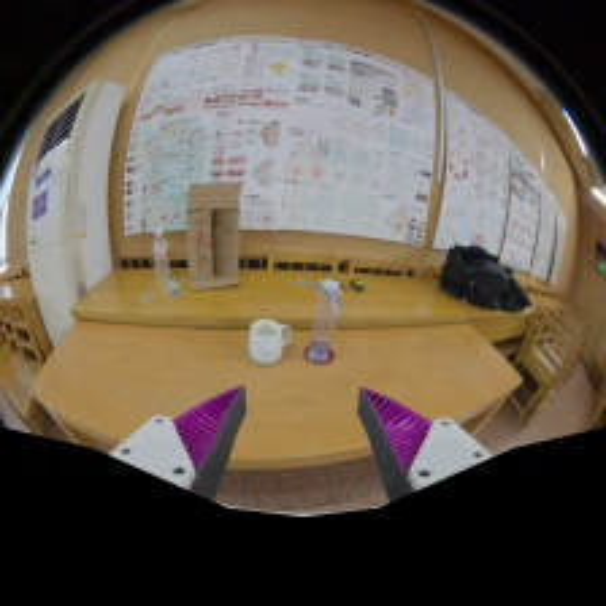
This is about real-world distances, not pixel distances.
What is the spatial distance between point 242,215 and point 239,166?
238 millimetres

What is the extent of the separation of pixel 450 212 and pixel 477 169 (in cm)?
44.7

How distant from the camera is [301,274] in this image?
1126mm

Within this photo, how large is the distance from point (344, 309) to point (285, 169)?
0.689 meters

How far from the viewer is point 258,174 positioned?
956 millimetres

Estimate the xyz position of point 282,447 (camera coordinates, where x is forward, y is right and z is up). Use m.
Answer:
(0.409, -0.042, -0.292)

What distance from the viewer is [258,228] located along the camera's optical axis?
1.075m

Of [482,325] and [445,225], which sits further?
[445,225]

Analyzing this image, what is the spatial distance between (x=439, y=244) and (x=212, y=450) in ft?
5.017

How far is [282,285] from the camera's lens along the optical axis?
98.7 centimetres

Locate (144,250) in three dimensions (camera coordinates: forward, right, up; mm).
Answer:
(1025, -841, 275)

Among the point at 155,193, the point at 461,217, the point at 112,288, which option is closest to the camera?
the point at 112,288

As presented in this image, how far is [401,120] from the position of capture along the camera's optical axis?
0.884 m

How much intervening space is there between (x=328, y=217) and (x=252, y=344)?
770mm

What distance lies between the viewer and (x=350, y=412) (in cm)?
50.6

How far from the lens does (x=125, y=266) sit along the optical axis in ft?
3.436

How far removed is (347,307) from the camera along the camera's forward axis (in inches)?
34.58

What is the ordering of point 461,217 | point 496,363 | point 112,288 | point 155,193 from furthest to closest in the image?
1. point 461,217
2. point 155,193
3. point 112,288
4. point 496,363

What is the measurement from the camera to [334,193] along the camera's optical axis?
105.0cm

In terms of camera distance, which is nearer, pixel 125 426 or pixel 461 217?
pixel 125 426

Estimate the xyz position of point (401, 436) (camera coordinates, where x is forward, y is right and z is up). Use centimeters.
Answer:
(9.3, 4.7, -6.5)

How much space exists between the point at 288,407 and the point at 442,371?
505mm

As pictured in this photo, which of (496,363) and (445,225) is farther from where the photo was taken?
(445,225)
